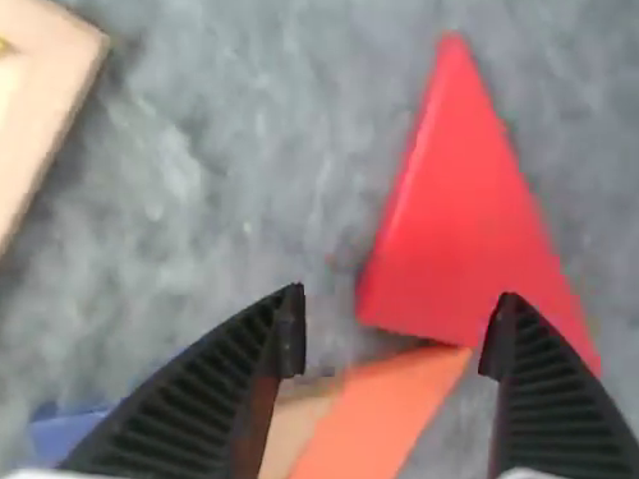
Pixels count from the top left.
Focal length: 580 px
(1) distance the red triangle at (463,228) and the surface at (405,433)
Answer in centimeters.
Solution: 5.7 cm
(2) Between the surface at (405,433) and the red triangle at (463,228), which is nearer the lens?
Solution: The red triangle at (463,228)
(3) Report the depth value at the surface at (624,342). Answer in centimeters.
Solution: 16.0 cm
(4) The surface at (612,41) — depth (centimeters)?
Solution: 13.1 cm
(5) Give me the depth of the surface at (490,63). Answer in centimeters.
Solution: 12.9 cm
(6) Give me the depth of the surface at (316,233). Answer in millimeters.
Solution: 138 mm
